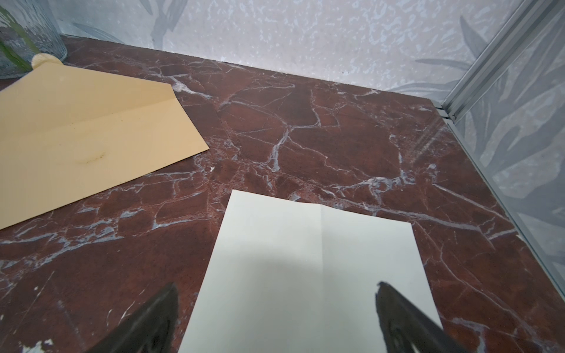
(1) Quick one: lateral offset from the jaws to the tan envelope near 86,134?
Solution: left by 221 mm
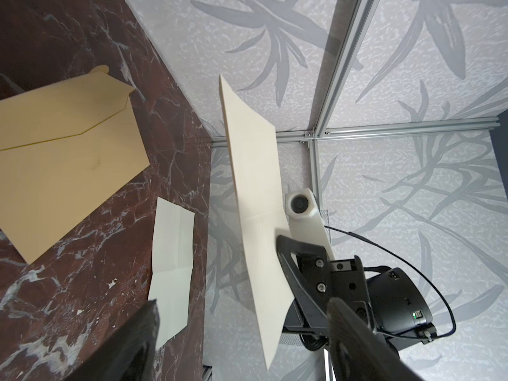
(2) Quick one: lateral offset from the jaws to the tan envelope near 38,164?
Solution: left by 197 mm
